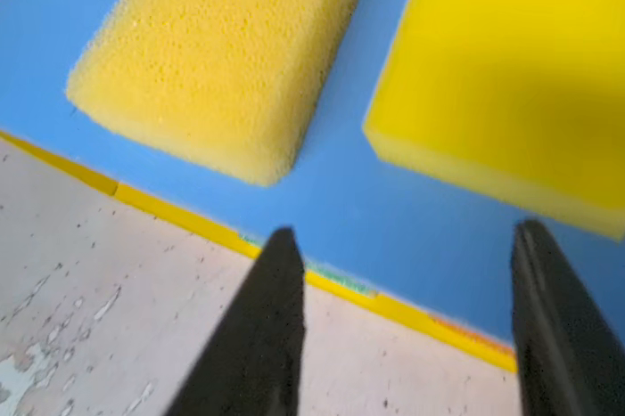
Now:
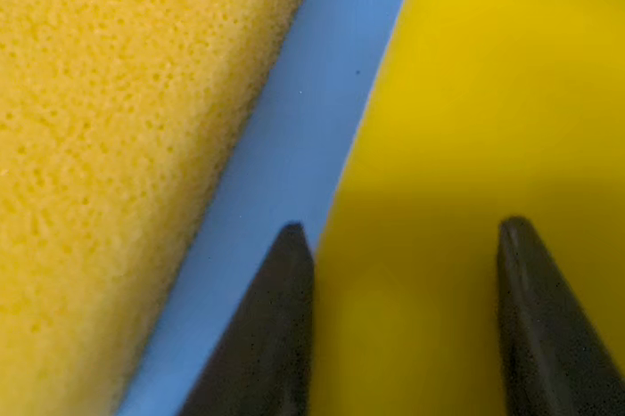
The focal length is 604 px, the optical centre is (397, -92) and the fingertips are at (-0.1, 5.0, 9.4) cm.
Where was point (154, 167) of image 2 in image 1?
[302, 19]
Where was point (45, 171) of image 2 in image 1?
[246, 27]
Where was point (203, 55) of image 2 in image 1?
out of view
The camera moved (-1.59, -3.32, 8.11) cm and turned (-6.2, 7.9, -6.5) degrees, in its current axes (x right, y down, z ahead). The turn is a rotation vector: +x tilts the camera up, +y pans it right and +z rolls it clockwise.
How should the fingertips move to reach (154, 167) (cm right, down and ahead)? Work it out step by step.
Same point in image 1: (302, 19)
Lens distortion: small
With the camera's turn undone = (302, 19) rotated by (6.2, -7.9, 6.5) degrees = (208, -61)
Disparity in y = -61 - 167 = -228 px
Pixels from centre = -61 - (-92) = 31 px
Depth = (focal length * move down - pixels from centre * move ahead) / disparity = (604 * (-3.32) - 31 * 8.11) / (-228) = (-2005.28 - 251.41) / (-228) = -2256.69 / (-228) = 9.9 cm
Right of the camera: about -4.0 cm
Down from the camera: about 4.0 cm
Offset = (right, down, depth) - fingertips = (-4.0, 4.0, 9.9) - (-0.1, 5.0, 9.4) = (-3.9, -1.0, 0.5) cm
Would the fingertips close on that exact spot? maybe
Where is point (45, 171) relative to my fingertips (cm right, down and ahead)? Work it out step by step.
Same point in image 1: (246, 27)
Lens distortion: small
With the camera's turn undone = (246, 27) rotated by (6.2, -7.9, 6.5) degrees = (147, -59)
Disparity in y = -59 - 171 = -230 px
Pixels from centre = -59 - (-92) = 33 px
Depth = (focal length * move down - pixels from centre * move ahead) / disparity = (604 * (-3.32) - 33 * 8.11) / (-230) = (-2005.28 - 267.63) / (-230) = -2272.91 / (-230) = 9.9 cm
Right of the camera: about -5.8 cm
Down from the camera: about 4.0 cm
Offset = (right, down, depth) - fingertips = (-5.8, 4.0, 9.9) - (-0.1, 5.0, 9.4) = (-5.7, -1.0, 0.5) cm
Would the fingertips close on that exact spot? no
